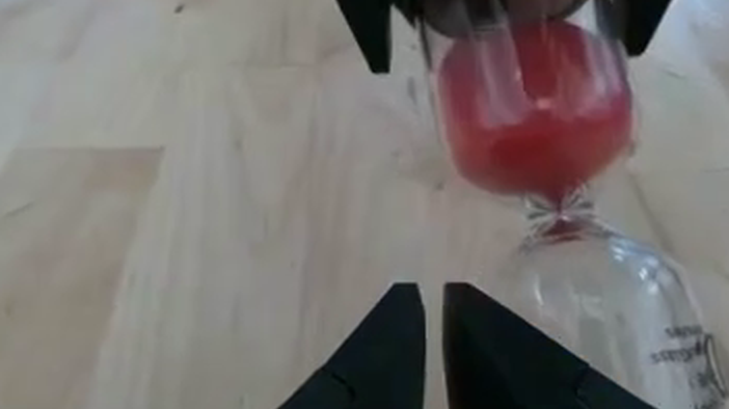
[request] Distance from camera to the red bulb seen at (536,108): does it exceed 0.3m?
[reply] No.
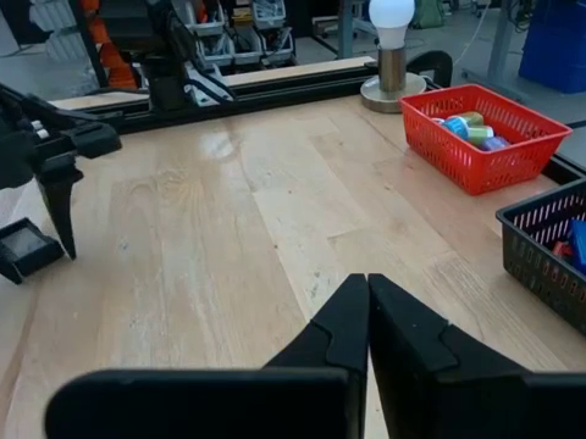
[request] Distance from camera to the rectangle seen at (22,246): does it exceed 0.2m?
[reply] Yes.
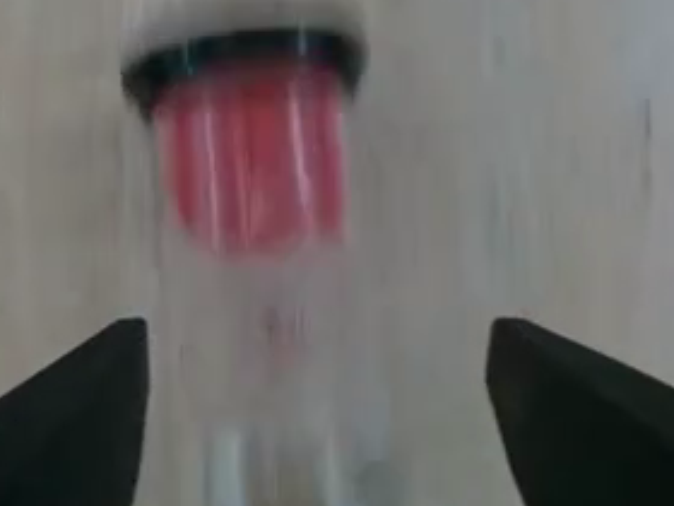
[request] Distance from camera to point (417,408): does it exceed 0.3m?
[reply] No.
